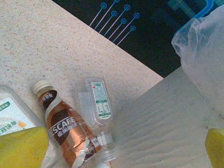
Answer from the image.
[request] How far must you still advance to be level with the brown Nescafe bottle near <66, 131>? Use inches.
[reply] 4.6 inches
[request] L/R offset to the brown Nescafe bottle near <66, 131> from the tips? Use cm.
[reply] 9.3 centimetres to the left
